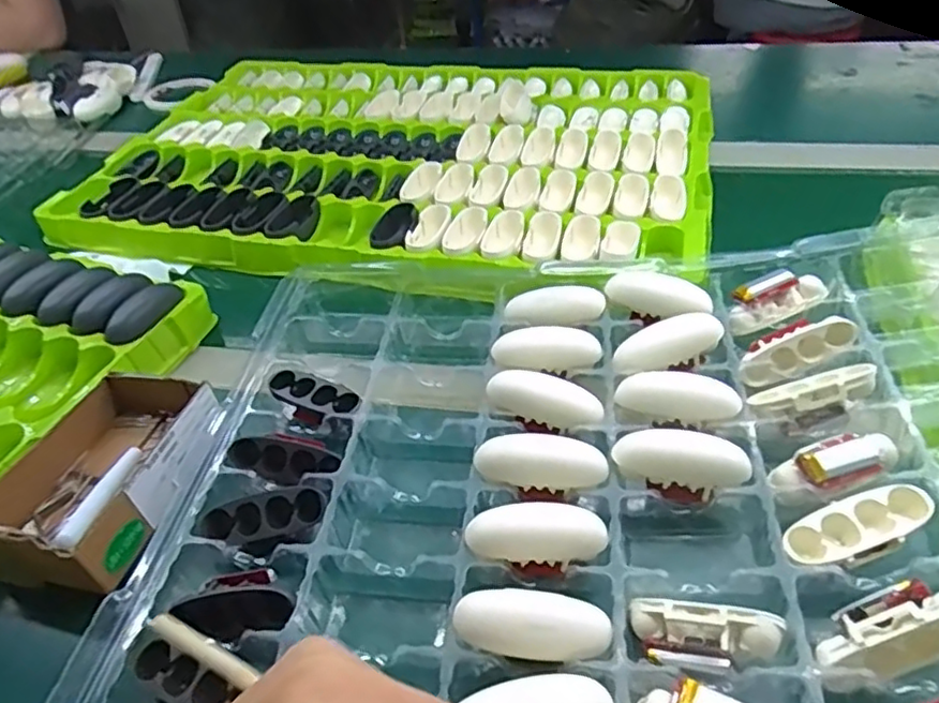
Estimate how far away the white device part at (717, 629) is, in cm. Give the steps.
Endpoints: (628, 622), (783, 640)
Physical span: about 6.6 cm
Apparent span = sqrt((783 - 628)^2 + (640 - 622)^2) = 156 px
Focal length: about 680 px
Distance from the camera = focal length * physical span / apparent span = 680 * 6.6 / 156 = 28.8 cm
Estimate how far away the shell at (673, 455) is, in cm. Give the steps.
Endpoints: (611, 449), (752, 469)
Physical span: about 7.2 cm
Apparent span = sqrt((752 - 611)^2 + (469 - 449)^2) = 142 px
Distance from the camera = focal length * physical span / apparent span = 680 * 7.2 / 142 = 34.5 cm
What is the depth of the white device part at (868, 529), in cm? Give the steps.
Endpoints: (791, 560), (927, 492)
Physical span: about 6.8 cm
Apparent span = sqrt((927 - 791)^2 + (560 - 492)^2) = 152 px
Distance from the camera = focal length * physical span / apparent span = 680 * 6.8 / 152 = 30.4 cm
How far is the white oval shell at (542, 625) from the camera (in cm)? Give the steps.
Endpoints: (452, 617), (613, 633)
Physical span: about 6.9 cm
Apparent span = sqrt((613 - 452)^2 + (633 - 617)^2) = 162 px
Distance from the camera = focal length * physical span / apparent span = 680 * 6.9 / 162 = 29.0 cm
